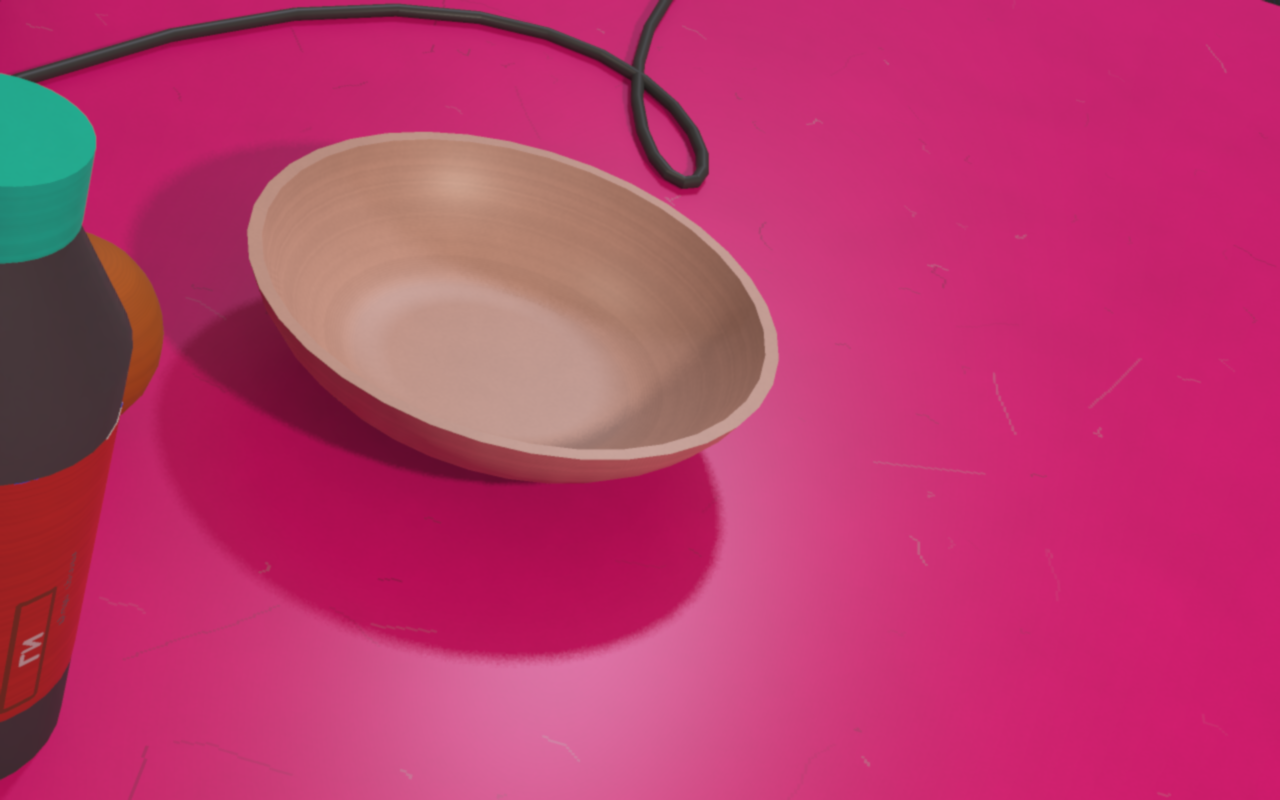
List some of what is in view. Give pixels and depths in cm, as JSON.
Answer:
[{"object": "bowl", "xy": [509, 306], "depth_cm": 52.8}]

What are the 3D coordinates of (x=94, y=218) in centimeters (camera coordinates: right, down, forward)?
(-12.1, -4.0, 51.6)

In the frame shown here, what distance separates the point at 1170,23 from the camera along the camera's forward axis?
781 millimetres

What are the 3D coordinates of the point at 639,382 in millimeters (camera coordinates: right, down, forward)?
(0, -4, 517)

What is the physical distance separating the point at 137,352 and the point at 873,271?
220 millimetres

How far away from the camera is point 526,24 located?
64.1 centimetres

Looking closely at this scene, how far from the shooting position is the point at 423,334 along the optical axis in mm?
510

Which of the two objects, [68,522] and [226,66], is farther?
[226,66]

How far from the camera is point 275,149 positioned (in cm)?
56.0

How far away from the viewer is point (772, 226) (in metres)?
0.599

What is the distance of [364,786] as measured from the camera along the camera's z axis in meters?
0.405

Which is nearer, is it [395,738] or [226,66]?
[395,738]

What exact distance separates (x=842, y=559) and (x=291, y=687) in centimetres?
13.2

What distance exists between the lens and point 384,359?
49.9 cm

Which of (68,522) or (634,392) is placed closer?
(68,522)

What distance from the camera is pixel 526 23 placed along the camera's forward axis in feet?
2.102

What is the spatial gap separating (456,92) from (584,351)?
115mm

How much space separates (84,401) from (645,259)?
0.213 meters
